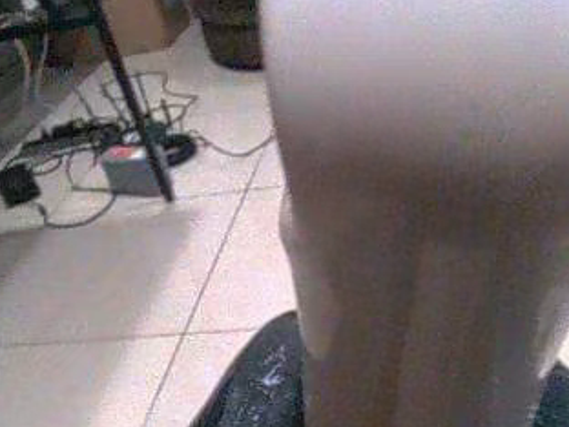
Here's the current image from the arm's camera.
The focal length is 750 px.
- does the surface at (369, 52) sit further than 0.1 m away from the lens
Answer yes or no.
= No.
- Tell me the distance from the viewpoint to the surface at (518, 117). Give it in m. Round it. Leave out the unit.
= 0.05
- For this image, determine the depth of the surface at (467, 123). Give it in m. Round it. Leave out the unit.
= 0.05
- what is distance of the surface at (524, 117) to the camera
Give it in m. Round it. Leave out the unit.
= 0.05
